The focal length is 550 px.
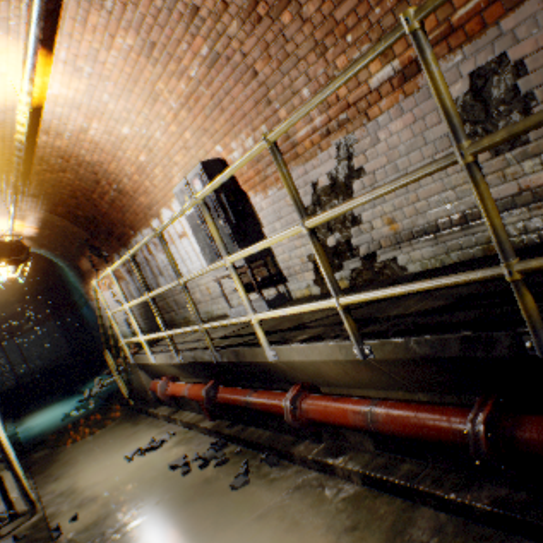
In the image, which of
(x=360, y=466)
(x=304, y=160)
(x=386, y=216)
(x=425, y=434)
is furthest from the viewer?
(x=304, y=160)

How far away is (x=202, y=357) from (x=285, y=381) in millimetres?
1279

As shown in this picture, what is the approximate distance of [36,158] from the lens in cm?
1006

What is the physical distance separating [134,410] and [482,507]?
8.36 metres

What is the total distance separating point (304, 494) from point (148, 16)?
4532 mm

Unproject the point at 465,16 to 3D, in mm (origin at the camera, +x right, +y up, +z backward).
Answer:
(1194, 1572, -3161)

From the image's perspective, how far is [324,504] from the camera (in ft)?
11.9

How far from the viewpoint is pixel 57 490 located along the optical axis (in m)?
7.27

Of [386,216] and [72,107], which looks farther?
[72,107]

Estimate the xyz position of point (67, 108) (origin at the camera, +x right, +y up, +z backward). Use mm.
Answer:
(-2640, 2207, -7970)

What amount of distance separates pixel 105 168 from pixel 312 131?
5.51m

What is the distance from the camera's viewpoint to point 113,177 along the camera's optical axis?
973 centimetres

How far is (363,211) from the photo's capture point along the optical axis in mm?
4826

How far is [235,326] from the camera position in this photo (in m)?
6.60

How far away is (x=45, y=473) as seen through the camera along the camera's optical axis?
28.0 ft

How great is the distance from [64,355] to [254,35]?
64.4 feet

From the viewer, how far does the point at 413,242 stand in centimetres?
444

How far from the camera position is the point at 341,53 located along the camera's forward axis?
4212 mm

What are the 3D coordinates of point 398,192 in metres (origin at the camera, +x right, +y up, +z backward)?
(1.06, 0.65, -4.36)

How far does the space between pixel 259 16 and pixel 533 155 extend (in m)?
2.70

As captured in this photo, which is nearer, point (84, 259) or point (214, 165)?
point (214, 165)

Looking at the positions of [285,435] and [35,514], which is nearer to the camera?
[285,435]

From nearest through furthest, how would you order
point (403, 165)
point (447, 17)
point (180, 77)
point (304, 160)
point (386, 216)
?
point (447, 17) < point (403, 165) < point (386, 216) < point (304, 160) < point (180, 77)
